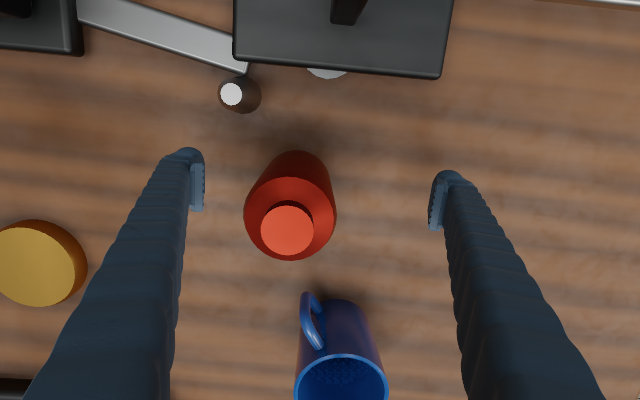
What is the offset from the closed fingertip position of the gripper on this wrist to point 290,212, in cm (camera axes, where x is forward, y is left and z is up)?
(-7.0, 1.9, -2.1)

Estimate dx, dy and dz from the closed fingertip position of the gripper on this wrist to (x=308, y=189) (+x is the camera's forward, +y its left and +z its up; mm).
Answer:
(-54, 7, -5)

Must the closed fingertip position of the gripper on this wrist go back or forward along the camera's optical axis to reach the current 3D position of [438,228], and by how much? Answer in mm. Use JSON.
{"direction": "back", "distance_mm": 34}

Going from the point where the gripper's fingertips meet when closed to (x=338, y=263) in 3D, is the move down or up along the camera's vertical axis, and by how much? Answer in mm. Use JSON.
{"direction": "down", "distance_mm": 86}

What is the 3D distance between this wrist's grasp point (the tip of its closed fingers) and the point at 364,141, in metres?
0.090

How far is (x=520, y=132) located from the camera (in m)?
0.363

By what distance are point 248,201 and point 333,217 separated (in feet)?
0.208

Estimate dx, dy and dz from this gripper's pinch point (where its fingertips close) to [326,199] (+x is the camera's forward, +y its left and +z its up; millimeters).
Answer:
(-49, -6, -12)

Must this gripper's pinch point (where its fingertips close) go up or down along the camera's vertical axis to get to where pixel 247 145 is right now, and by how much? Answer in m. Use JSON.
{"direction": "up", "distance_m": 0.044}

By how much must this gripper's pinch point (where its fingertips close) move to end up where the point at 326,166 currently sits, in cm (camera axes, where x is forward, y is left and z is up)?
(6.6, -0.8, 2.3)

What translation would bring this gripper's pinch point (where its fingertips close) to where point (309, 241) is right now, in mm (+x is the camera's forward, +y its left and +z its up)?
(-64, 6, -41)

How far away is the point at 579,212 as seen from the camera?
1.274ft

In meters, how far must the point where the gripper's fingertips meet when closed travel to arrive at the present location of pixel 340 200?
0.081

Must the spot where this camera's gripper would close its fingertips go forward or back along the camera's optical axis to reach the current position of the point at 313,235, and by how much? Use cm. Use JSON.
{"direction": "back", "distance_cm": 4.8}

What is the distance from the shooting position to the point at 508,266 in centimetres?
13.4

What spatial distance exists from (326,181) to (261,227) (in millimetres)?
76

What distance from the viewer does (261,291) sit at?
40.8 cm

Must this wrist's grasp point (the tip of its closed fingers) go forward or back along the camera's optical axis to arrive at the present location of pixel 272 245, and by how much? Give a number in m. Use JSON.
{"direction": "back", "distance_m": 0.063}

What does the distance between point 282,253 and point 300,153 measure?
13.1 cm

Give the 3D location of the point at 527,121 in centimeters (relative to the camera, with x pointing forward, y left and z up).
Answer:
(36.0, -21.5, 8.1)
